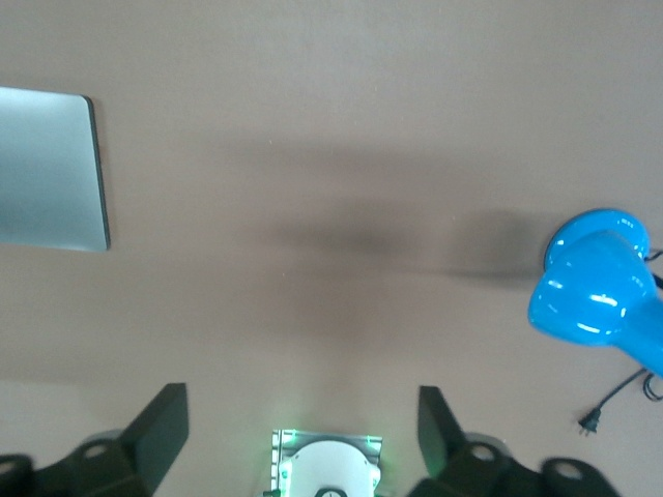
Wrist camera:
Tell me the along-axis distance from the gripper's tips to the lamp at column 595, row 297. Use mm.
170 mm.
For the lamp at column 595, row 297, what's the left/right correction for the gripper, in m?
Right 0.232 m.
